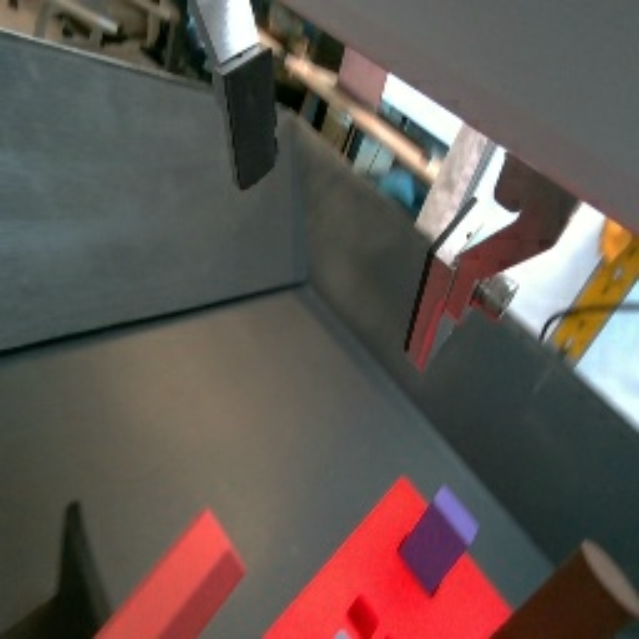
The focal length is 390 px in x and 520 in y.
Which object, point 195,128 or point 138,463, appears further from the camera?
point 195,128

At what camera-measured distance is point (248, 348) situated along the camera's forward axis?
46.1cm

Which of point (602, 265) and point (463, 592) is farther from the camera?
point (602, 265)

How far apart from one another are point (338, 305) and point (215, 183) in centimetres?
22.1

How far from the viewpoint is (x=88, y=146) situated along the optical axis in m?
0.382

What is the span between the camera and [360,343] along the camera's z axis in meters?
0.573

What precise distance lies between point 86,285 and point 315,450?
0.836ft

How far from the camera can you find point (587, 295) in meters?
0.467

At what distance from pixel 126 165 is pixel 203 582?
1.152 ft

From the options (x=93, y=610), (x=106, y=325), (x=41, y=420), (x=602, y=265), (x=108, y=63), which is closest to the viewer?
(x=93, y=610)

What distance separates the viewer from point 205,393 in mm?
389

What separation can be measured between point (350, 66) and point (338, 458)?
75.01 inches

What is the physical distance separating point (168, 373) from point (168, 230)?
0.423 feet

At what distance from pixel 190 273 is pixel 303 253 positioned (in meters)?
0.209

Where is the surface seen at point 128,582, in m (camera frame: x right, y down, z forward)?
(-0.123, 0.132, 0.257)

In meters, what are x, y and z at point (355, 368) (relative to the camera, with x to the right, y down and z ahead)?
(0.059, 0.050, 0.530)

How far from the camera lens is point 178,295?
1.444 ft

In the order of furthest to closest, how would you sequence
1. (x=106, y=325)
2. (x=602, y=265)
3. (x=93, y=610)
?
(x=602, y=265)
(x=106, y=325)
(x=93, y=610)

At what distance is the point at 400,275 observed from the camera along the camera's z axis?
54.1 centimetres

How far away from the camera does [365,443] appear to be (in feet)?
1.462

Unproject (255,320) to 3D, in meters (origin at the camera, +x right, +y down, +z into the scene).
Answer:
(-0.072, 0.001, 0.501)

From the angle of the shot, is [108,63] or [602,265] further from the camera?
[602,265]

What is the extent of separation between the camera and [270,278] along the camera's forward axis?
1.822 feet
